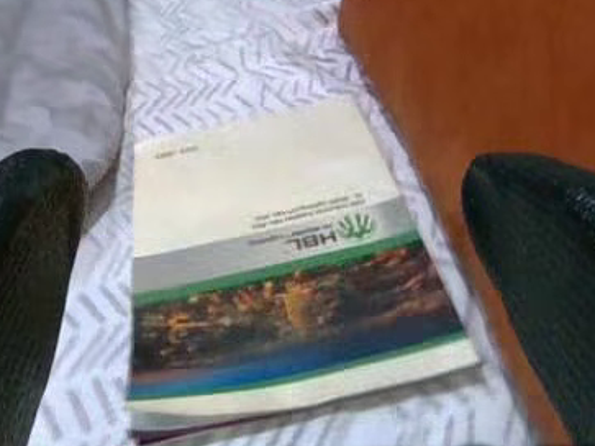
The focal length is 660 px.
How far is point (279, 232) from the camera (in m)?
0.480
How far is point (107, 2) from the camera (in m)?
0.852
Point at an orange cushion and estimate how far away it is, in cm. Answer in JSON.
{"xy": [567, 68], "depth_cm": 32.7}
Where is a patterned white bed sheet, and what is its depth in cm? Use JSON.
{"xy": [240, 18], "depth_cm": 77.0}
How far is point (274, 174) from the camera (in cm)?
53.3
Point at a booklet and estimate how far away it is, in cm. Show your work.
Position in the image: (272, 264)
Opposite edges: (133, 295), (416, 231)
Span in pixels = √((416 − 133)² + (295 − 231)²) = 290 px
True span ≈ 20.0 cm
Distance from the camera = focal length × true span ÷ span in pixels = 660 × 20.0 ÷ 290 = 45.5 cm
